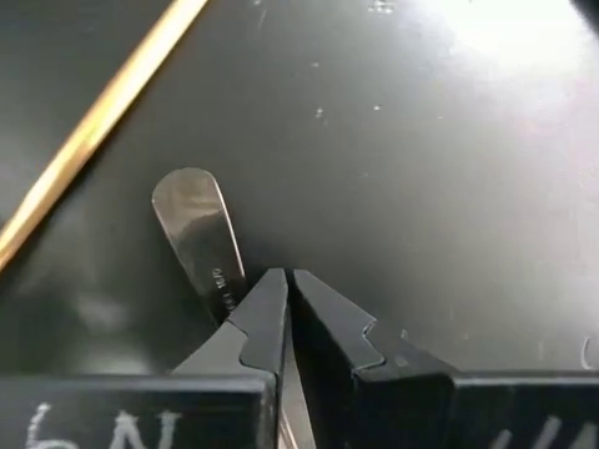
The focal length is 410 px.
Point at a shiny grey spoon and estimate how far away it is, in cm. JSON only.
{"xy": [192, 231], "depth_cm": 10.8}
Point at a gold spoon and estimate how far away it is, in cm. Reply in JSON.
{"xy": [59, 175], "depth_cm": 10.4}
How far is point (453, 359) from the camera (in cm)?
12.4
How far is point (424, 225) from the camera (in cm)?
12.2
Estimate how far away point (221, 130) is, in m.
0.112
